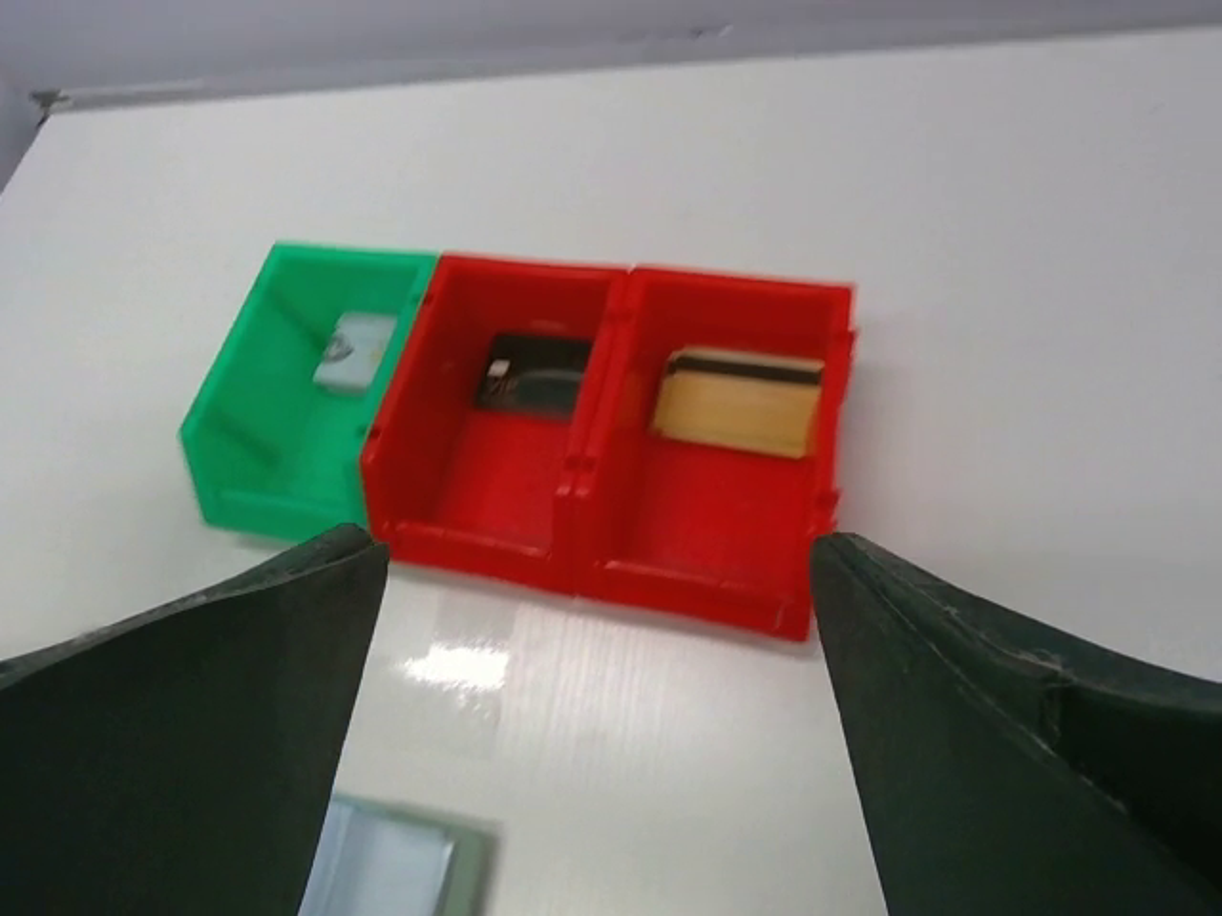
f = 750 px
What width must the gripper clear to close on the red plastic bin located at [690, 529], in cm? 11.7 centimetres
Need the farther of the red plastic bin located at [690, 529] and the green plastic bin located at [273, 439] from the camera. The green plastic bin
How long do you think the green plastic bin located at [273, 439] is, in cm? 18.2 centimetres
